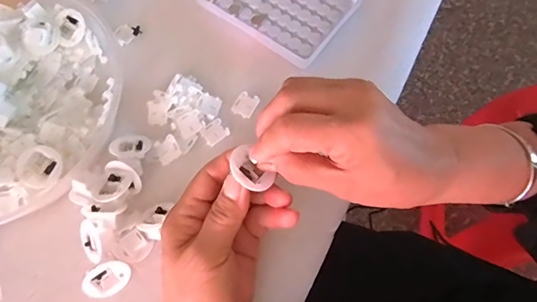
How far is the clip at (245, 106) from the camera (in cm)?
37.2
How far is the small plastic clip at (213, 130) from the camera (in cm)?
36.2
